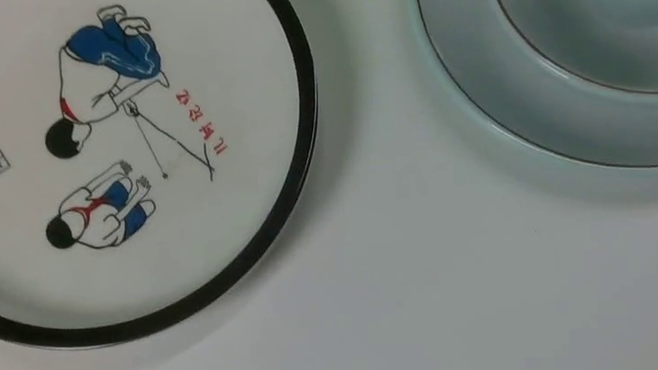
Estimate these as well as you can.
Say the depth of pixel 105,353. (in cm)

Approximately 34.2 cm.

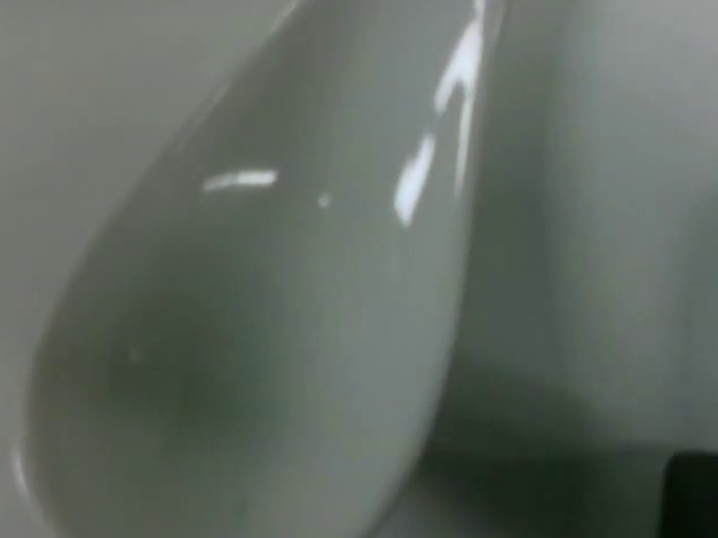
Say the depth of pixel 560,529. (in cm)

Approximately 12.6 cm.

